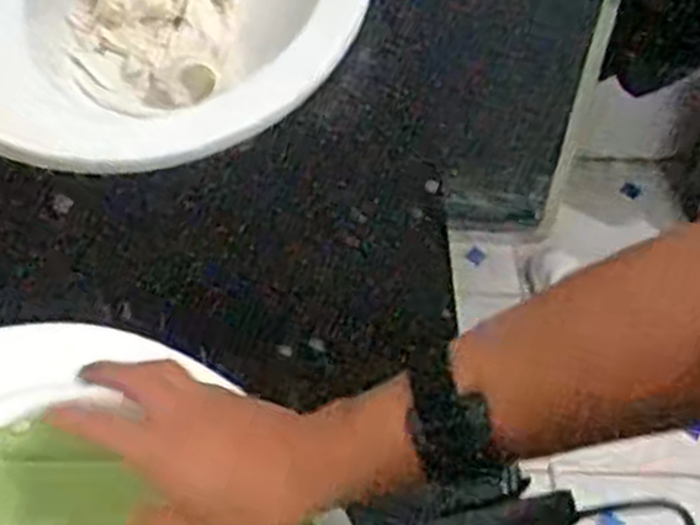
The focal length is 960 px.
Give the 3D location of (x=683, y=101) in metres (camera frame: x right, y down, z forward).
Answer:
(0.525, -0.258, 1.572)

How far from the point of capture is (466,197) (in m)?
1.66

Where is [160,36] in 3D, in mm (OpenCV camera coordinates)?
(-197, -235, 973)

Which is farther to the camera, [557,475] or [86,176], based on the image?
[86,176]

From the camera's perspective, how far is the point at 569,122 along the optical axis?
165.0 cm

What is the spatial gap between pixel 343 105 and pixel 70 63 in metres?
0.30

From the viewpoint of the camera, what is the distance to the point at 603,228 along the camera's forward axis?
1692 mm

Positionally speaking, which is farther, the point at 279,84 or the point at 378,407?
the point at 279,84

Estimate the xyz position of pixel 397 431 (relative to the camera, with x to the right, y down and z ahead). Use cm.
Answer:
(2.1, 7.8, 46.7)

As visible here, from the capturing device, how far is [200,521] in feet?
1.67

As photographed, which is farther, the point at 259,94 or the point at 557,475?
the point at 259,94

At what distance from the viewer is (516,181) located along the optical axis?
164.5 cm

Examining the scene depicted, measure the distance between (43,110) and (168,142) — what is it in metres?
0.11

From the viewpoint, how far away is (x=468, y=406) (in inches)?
18.27

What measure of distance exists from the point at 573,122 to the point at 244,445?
4.144ft

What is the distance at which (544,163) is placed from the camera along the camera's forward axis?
165.2 centimetres

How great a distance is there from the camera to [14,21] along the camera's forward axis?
0.87 meters

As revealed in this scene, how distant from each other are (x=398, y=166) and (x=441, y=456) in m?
0.34

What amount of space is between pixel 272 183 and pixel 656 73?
962mm

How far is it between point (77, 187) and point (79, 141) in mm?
43

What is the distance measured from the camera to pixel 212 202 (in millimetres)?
766
